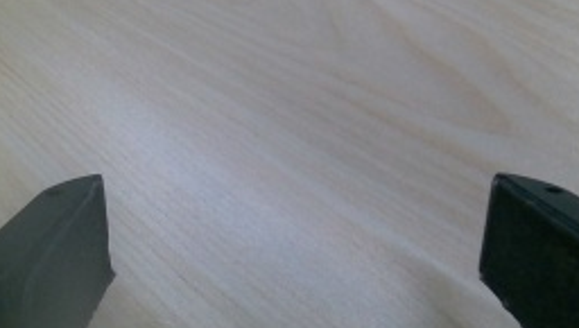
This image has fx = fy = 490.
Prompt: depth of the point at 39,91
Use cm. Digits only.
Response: 15.9

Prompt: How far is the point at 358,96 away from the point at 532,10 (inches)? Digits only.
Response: 2.7

